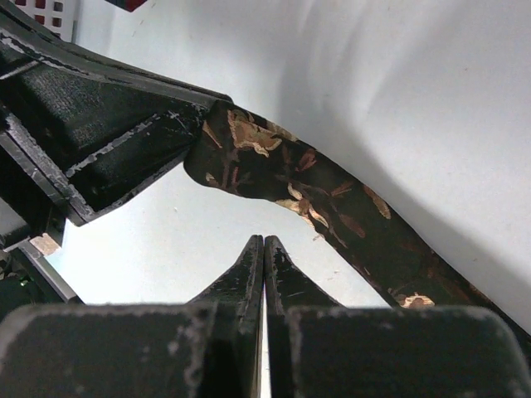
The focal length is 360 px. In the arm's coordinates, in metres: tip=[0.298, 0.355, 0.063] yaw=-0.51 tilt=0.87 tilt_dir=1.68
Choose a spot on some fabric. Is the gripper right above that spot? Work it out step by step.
Fabric: at (248, 159)
Where the gripper would land: (309, 220)
Gap right in the picture ≈ -0.012 m
Gap up in the picture ≈ 0.033 m
Picture right, in the arm's axes = (cos(yaw), sin(yaw)) = (cos(-0.51), sin(-0.51)) = (0.873, -0.488)
Picture up, in the arm's axes = (-sin(yaw), cos(yaw)) = (0.488, 0.873)
Move = gap right × picture right + gap up × picture up = -0.012 × (0.873, -0.488) + 0.033 × (0.488, 0.873) = (0.006, 0.035) m
New position = tip + move = (0.298, 0.355) + (0.006, 0.035) = (0.304, 0.390) m
Length of the move = √(0.006² + 0.035²) = 0.036 m
Lined up (within 0.02 m)? 0.036 ≥ 0.02, so no
